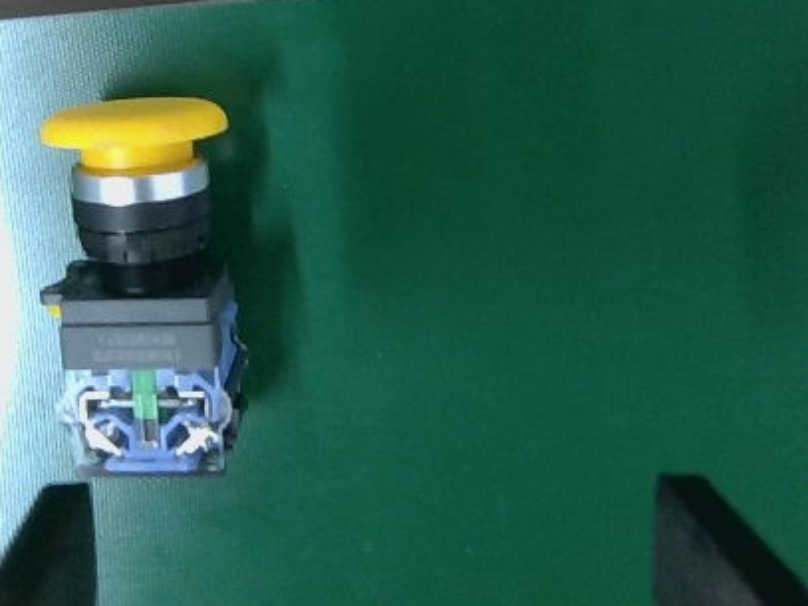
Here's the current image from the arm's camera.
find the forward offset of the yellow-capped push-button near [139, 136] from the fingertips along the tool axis about 3.5 cm
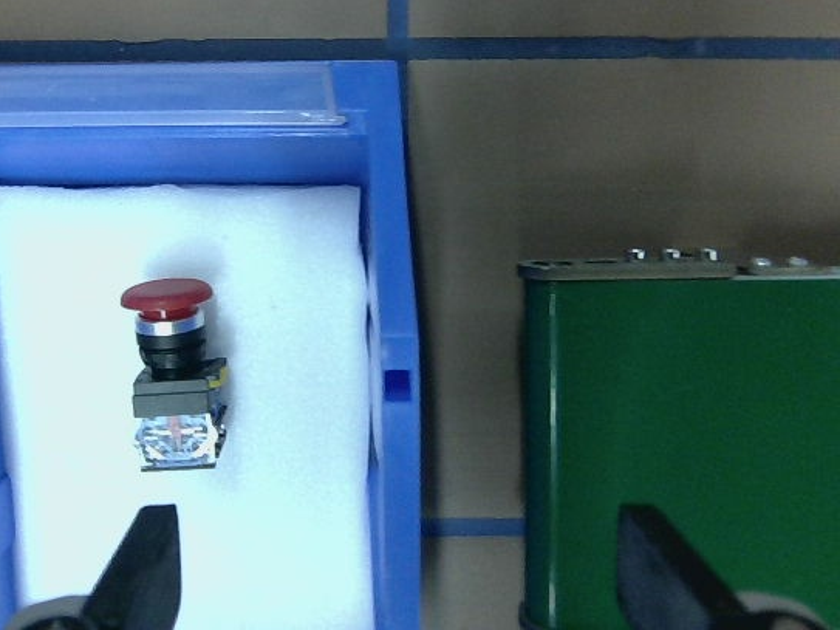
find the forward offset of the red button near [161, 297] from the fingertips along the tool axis about 13.2 cm
